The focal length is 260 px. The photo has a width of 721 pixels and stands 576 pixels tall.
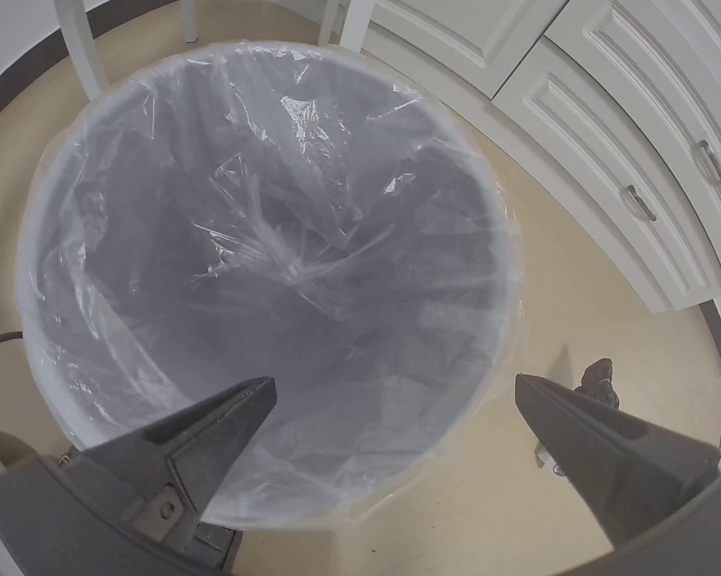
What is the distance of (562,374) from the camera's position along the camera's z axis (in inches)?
15.01

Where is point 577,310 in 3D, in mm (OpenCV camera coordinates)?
(439, 61, 430)

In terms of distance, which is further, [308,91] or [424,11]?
[424,11]

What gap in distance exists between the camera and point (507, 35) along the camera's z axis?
29.6cm

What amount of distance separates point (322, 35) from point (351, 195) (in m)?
0.596

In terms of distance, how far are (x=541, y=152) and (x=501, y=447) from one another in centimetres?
58.3

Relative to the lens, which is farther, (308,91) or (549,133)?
(549,133)

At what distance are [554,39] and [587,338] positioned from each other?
0.579 metres

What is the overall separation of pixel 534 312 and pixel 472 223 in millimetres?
375

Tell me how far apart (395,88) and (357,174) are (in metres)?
0.059

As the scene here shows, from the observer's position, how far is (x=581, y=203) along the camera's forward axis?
1.524 feet

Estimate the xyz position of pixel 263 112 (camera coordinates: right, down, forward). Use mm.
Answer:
(-65, -109, 140)

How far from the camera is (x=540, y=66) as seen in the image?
0.996 feet

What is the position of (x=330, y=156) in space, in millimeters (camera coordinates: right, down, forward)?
(-21, -86, 159)

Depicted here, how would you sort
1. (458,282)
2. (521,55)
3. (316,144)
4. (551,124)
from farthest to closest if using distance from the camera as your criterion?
(551,124) > (521,55) > (316,144) > (458,282)

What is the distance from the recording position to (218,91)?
0.120 meters

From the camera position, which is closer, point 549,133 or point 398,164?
point 398,164

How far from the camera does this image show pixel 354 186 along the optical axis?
0.165 metres

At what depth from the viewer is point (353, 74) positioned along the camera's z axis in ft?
0.409

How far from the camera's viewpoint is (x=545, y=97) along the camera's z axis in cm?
34.5

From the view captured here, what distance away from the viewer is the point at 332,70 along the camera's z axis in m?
0.125

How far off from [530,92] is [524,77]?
34 mm

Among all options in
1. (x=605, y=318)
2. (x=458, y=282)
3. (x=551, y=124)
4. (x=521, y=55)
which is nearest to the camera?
(x=458, y=282)
